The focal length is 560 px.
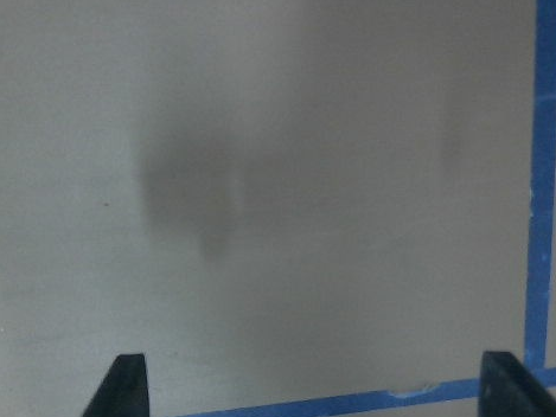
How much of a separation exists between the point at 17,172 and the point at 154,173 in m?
0.050

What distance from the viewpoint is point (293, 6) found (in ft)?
0.638

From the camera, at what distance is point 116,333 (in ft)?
0.730

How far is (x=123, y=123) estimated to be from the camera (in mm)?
201

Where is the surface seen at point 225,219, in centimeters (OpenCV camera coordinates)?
(-2.0, 0.4, 21.3)

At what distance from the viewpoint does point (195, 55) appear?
197 millimetres

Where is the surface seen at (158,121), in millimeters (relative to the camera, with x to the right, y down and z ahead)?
(-43, -31, 202)

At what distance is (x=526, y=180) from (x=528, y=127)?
0.021 m

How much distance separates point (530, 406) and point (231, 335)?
0.134 meters

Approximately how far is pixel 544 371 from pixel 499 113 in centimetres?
11.6

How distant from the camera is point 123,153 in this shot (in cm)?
20.4

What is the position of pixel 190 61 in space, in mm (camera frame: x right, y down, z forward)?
(-31, -52, 197)

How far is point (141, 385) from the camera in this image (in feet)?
0.441

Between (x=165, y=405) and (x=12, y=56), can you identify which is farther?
(x=165, y=405)

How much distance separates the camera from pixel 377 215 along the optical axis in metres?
0.216

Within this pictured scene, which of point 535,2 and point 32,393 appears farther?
point 32,393

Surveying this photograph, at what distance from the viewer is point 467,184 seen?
215mm

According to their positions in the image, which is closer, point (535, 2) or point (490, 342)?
point (535, 2)

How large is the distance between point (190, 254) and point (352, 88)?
88 mm

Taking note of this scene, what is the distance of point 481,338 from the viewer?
234 mm

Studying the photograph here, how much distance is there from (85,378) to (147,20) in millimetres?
144
